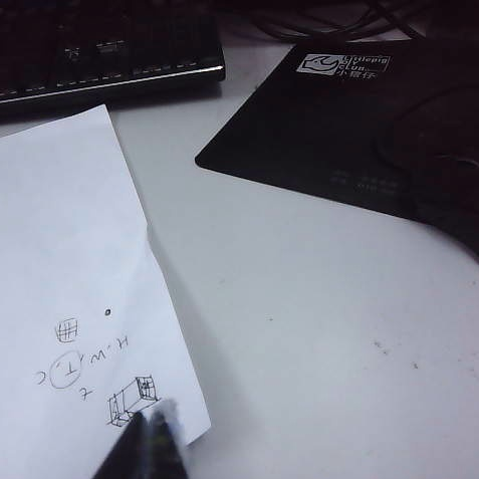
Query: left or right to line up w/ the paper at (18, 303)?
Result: left
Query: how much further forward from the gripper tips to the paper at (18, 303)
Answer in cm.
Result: 13.1 centimeters
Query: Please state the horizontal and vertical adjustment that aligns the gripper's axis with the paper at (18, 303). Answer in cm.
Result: left by 8.8 centimeters, then down by 7.9 centimeters
